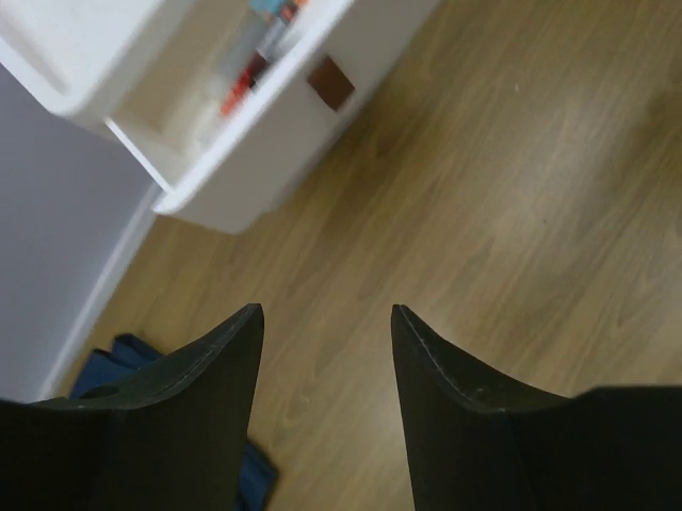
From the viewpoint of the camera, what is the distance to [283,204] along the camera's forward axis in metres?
0.495

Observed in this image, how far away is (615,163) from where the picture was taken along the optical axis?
37.8cm

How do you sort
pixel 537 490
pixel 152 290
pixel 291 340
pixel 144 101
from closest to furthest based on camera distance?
pixel 537 490 → pixel 144 101 → pixel 291 340 → pixel 152 290

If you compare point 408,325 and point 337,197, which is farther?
point 337,197

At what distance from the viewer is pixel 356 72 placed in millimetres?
282

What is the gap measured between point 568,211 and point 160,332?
48.9 cm

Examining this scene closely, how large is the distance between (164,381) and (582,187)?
0.408 meters

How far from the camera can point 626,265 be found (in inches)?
14.34

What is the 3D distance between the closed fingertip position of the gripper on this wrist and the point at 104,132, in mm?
245

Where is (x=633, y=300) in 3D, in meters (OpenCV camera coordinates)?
(0.252, 0.035, 0.358)

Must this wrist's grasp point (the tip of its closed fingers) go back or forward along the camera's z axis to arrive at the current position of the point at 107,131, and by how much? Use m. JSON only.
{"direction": "forward", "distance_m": 0.145}

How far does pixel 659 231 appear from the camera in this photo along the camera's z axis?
359mm

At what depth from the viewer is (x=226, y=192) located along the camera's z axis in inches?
10.89

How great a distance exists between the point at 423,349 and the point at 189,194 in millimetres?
204

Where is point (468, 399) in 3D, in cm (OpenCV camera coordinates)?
(2.0, 2.3, 6.7)

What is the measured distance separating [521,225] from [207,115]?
30.0 cm

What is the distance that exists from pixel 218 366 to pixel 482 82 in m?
0.432

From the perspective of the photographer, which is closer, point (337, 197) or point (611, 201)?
point (611, 201)

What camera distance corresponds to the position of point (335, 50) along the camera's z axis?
0.253m

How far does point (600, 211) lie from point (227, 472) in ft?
1.289

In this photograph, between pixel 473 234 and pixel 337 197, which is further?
pixel 337 197

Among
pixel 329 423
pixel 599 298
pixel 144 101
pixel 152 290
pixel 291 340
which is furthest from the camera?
pixel 152 290

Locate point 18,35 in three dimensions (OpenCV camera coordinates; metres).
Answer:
(-0.243, -0.168, 0.309)

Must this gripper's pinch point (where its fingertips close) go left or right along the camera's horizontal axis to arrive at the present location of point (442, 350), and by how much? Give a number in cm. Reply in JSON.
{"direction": "right", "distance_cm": 3.0}

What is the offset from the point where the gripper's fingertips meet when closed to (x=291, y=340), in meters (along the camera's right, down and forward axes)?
(-0.052, 0.070, 0.319)

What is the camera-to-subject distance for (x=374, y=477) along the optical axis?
416mm

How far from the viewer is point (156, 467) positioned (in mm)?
64
